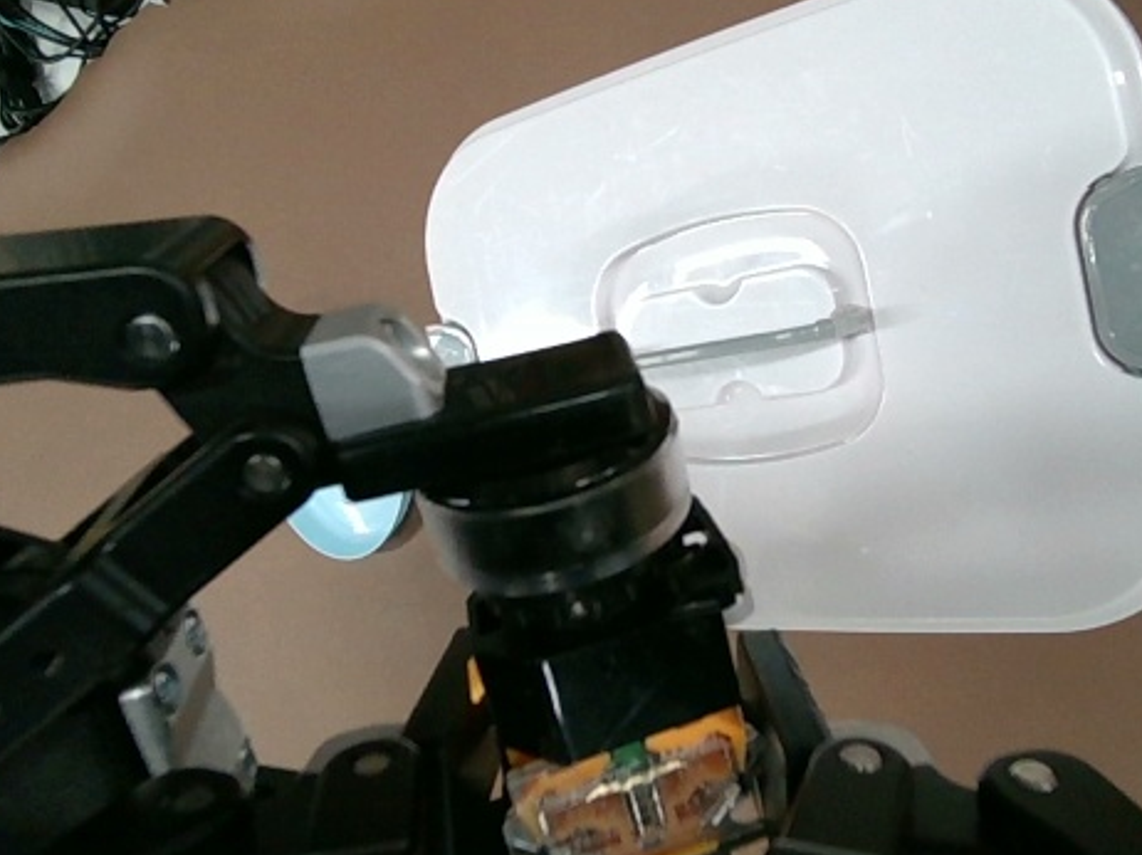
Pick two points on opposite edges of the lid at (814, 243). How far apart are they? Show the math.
Actual size ~ 24.1 cm
Opposite edges: (738, 29), (952, 629)
Size in pixels = sqrt((952 - 738)**2 + (629 - 29)**2) = 637 px
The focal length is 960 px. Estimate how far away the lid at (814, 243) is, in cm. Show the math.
Depth = focal length * actual size / size in pixels = 960 * 24.1 / 637 = 36.3 cm
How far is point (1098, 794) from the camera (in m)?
0.106
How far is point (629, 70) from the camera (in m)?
0.401
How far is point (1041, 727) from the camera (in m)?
0.482
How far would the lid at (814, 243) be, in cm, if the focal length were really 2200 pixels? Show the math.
Depth = focal length * actual size / size in pixels = 2200 * 24.1 / 637 = 83.2 cm
